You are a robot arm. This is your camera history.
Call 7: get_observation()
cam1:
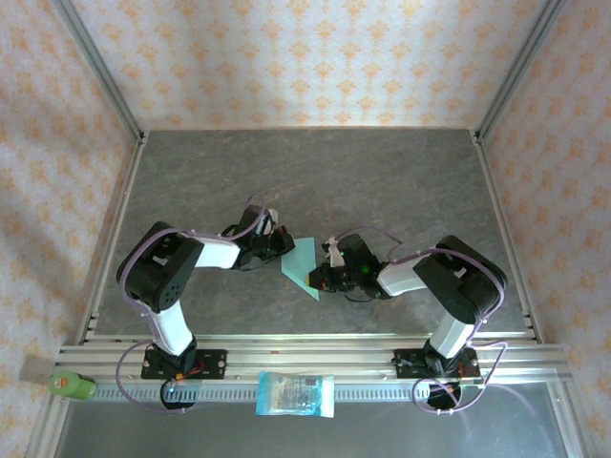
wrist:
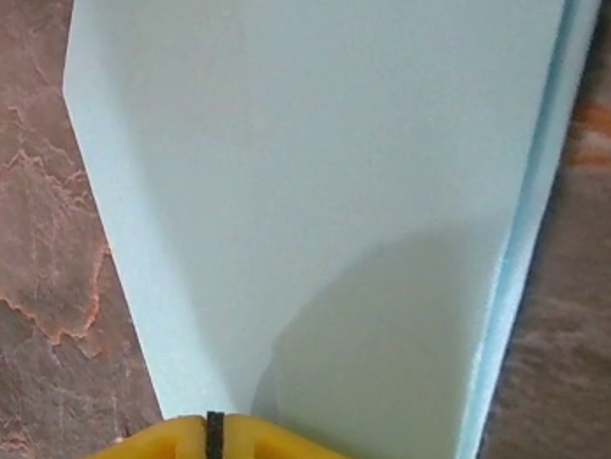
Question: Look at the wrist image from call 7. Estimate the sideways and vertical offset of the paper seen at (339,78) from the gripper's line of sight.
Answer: right by 1.4 centimetres, then up by 4.9 centimetres

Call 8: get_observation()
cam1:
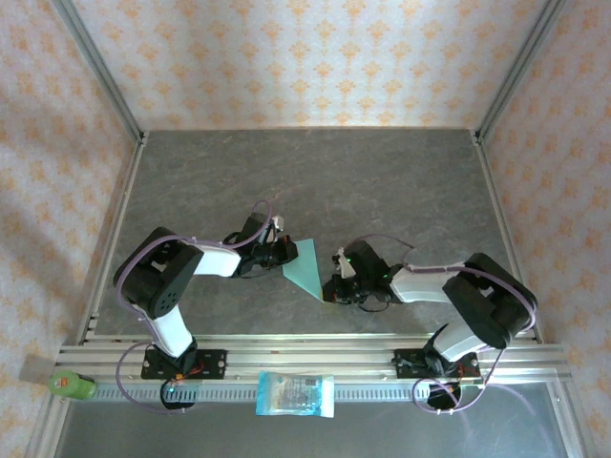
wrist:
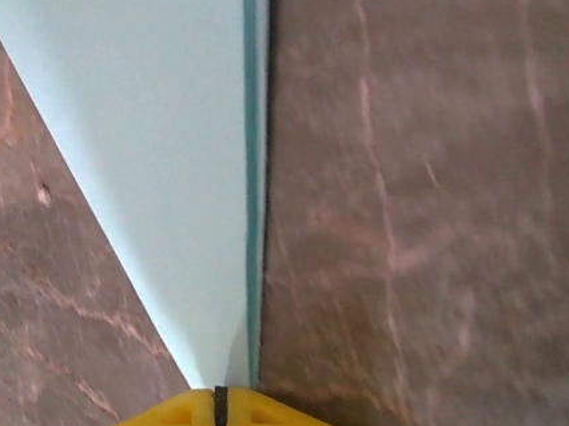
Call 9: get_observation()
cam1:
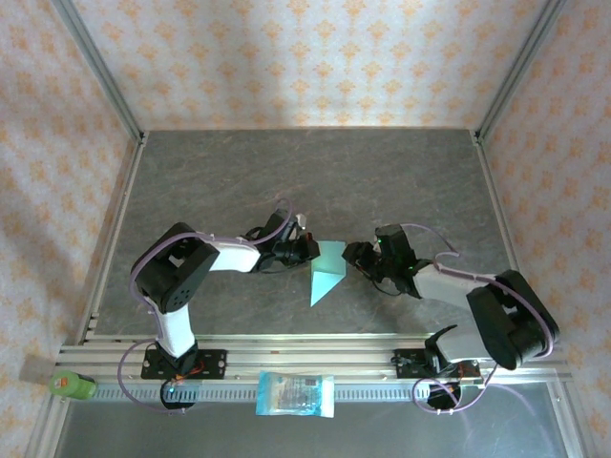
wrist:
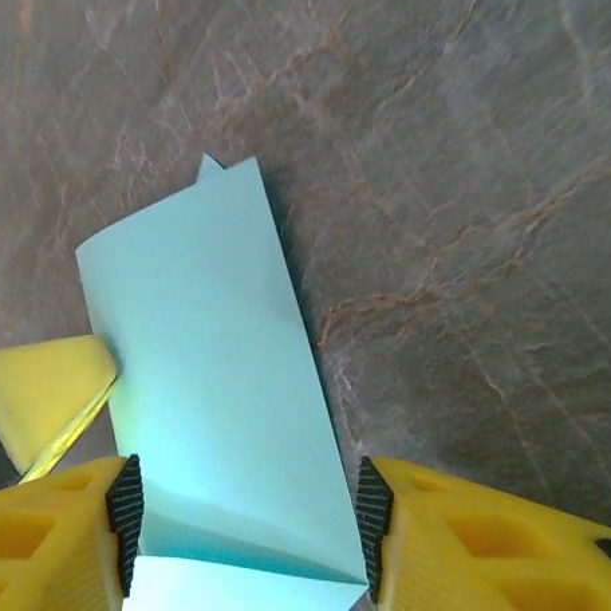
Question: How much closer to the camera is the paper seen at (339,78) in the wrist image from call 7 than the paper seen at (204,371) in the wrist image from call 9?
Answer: 5.7 centimetres

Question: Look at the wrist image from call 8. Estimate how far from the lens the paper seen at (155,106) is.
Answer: 9.2 centimetres

